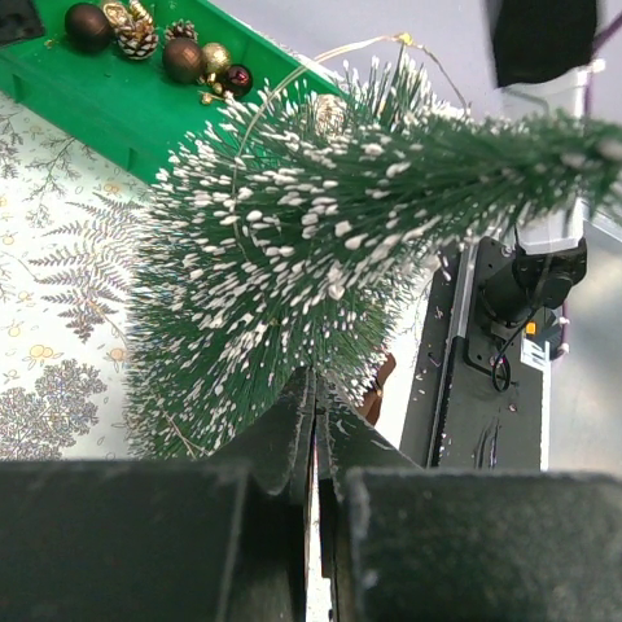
Question: To set a sponge in the same half of the image as the copper ball ornament at column 184, row 61, should the robot put it in the right or left half?
Answer: left

Question: Sorting the image centre and the copper ball ornament at column 184, row 61 by x ascending, which comes first, the centre or the object?
Answer: the object

